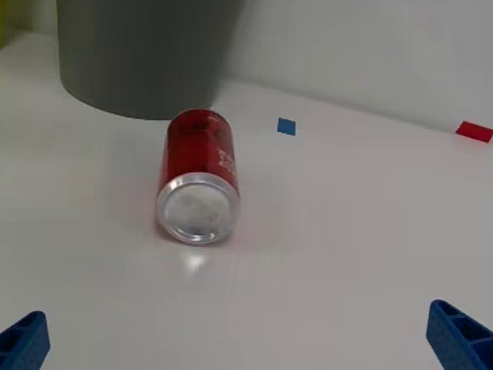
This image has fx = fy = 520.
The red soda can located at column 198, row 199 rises 5.2 cm from the tabletop.
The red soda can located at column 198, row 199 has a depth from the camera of 31.2 cm.
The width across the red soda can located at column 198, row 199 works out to 4.8 cm.
